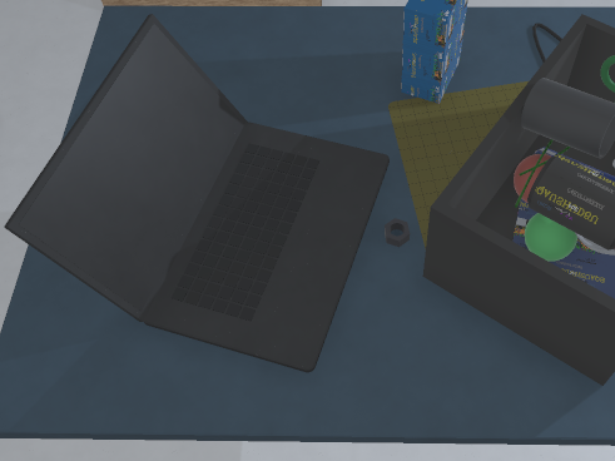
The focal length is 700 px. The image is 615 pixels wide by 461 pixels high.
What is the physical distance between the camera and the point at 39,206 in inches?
32.01

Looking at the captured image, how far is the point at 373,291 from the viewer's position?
92.1 cm

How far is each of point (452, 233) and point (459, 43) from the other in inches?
15.82

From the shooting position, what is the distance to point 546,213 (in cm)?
79.1

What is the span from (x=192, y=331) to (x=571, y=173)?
499mm

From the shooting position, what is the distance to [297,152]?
1.035 m

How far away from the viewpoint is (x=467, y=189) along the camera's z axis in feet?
2.708

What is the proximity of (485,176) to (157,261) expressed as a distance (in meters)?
0.436

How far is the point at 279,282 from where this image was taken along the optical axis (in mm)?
927

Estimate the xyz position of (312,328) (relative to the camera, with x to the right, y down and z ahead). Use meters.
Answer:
(0.007, 0.123, 0.889)

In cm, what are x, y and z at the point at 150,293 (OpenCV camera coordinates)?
(-19.9, 8.1, 92.7)

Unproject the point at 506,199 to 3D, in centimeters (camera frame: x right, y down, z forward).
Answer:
(28.1, -4.3, 97.1)

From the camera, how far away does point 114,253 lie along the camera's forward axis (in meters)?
0.886

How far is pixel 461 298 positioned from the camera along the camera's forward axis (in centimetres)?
89.9

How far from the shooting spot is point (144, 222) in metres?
0.922
